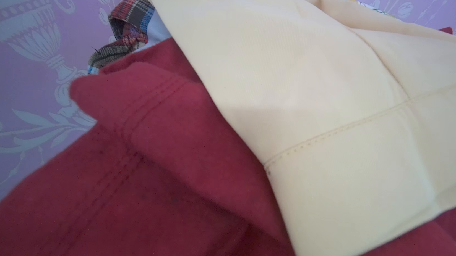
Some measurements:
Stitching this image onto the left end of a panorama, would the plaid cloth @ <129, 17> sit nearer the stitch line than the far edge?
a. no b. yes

a. no

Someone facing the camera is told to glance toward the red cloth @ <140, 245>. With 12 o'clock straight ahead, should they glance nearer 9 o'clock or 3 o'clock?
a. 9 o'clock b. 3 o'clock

b. 3 o'clock

